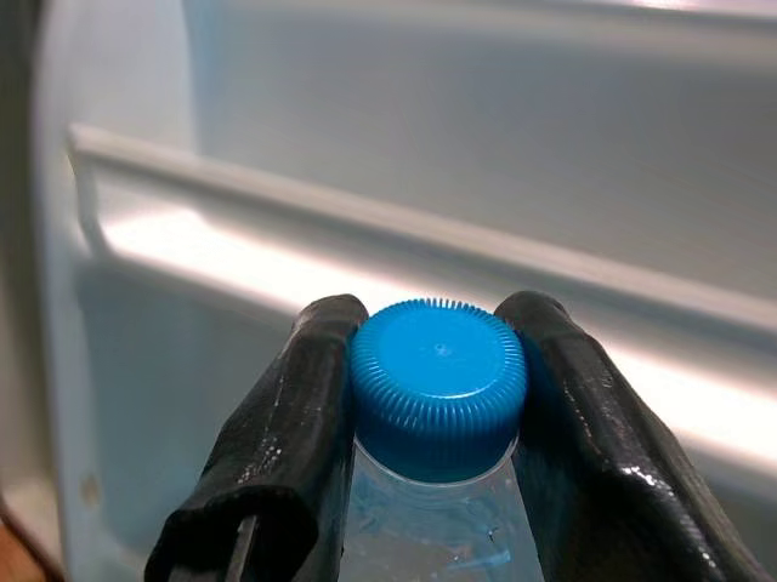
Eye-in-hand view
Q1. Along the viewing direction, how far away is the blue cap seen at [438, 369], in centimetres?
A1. 7.5 centimetres

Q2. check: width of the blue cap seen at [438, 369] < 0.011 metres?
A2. no

